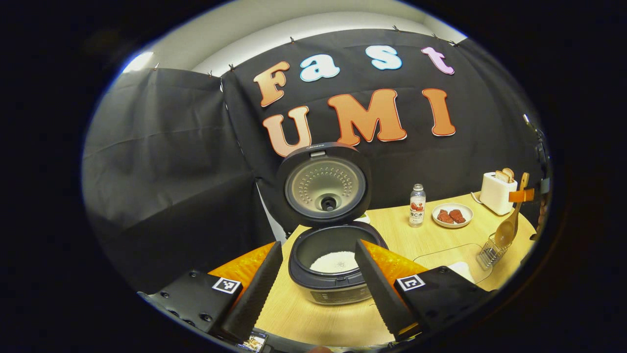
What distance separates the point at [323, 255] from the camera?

0.396 metres.

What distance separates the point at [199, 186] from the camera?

0.647 metres.

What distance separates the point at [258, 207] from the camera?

1.044 metres.

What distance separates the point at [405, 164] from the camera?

0.666 metres.

